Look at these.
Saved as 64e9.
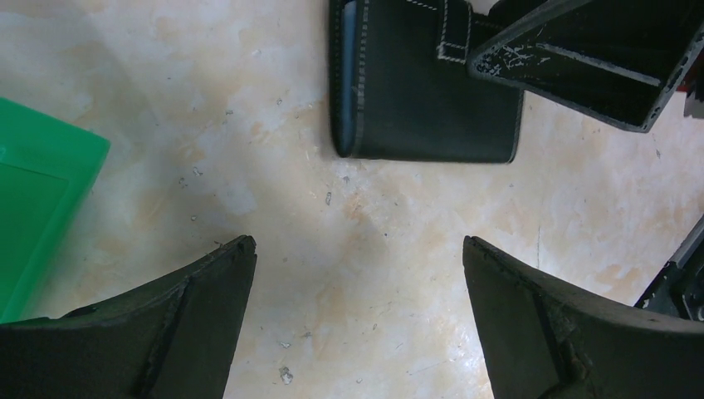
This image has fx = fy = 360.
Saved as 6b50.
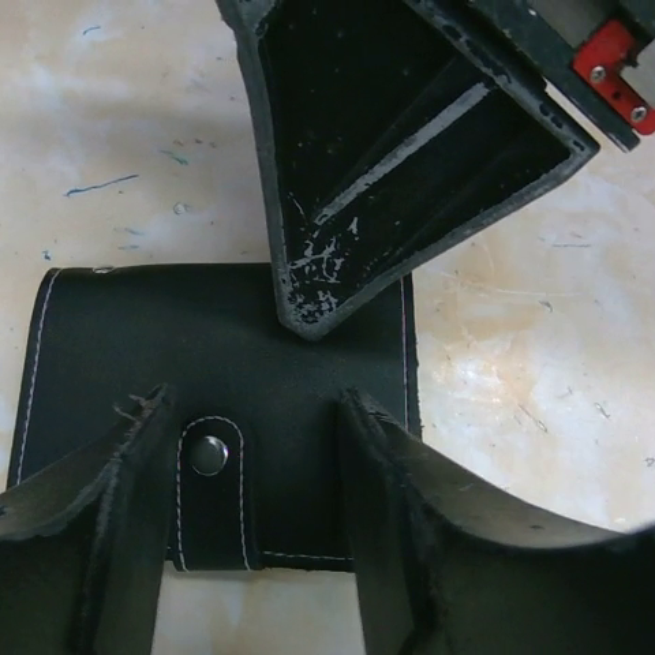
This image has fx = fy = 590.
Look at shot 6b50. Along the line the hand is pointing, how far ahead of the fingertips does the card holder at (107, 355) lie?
1.2 centimetres
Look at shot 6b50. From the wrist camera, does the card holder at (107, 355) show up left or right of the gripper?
left
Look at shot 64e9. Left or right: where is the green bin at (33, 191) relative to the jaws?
left
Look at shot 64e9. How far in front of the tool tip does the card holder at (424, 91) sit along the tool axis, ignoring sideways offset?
6.8 centimetres
